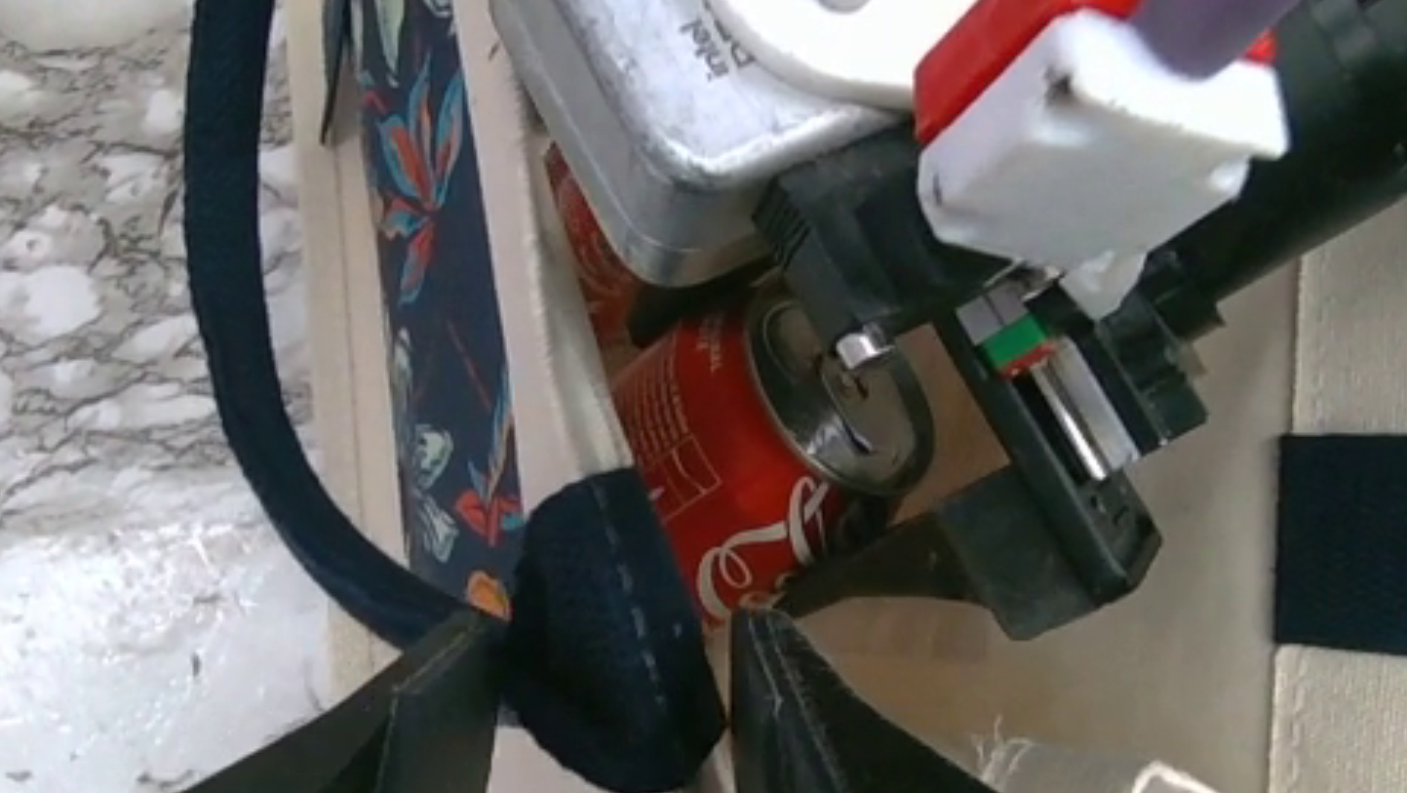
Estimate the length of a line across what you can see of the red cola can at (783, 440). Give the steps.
Real size ≈ 5.3 cm
Edge pixels: (724, 307), (830, 545)
Size in pixels = √((830 - 724)² + (545 - 307)²) = 261 px
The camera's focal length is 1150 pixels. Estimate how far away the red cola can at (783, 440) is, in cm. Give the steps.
Depth = focal length · real size / size in pixels = 1150 · 5.3 / 261 = 23.4 cm
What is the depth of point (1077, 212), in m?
0.083
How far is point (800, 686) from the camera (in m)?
0.112
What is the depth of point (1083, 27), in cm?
7.2
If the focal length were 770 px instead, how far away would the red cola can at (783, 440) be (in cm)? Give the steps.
Depth = focal length · real size / size in pixels = 770 · 5.3 / 261 = 15.6 cm
